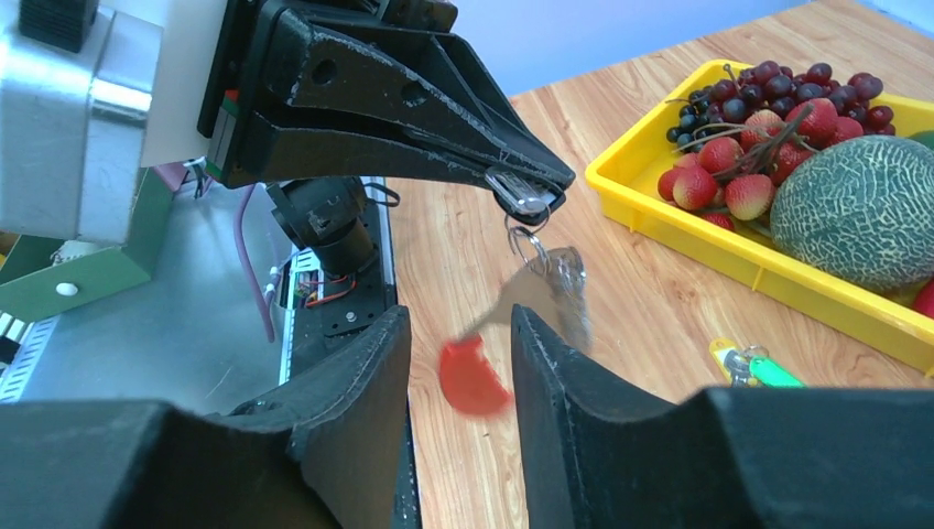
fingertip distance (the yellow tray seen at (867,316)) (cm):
36.2
